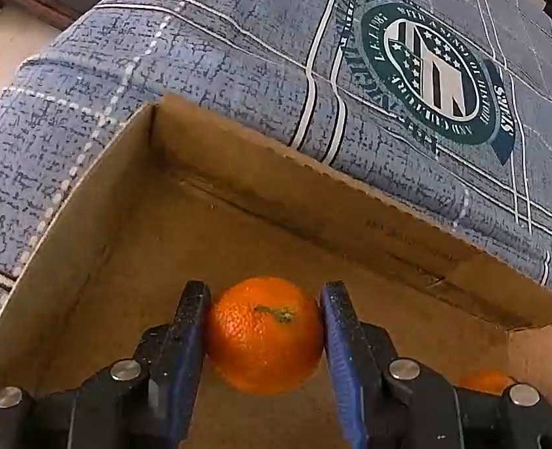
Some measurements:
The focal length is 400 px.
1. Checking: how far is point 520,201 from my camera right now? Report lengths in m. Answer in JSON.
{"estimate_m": 0.225}
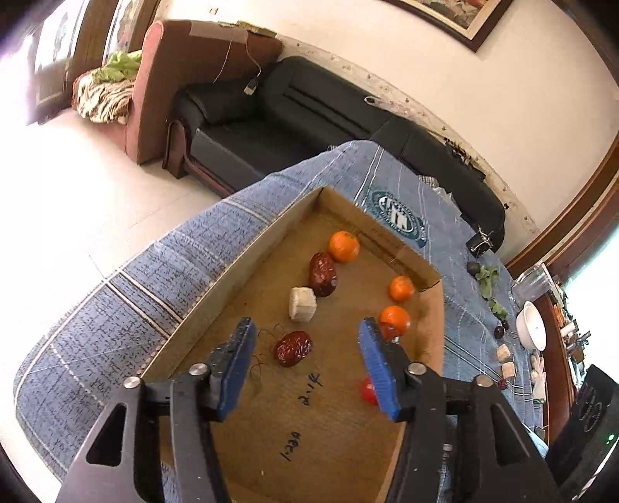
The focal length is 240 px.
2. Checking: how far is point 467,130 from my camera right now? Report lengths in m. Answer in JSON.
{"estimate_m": 1.099}
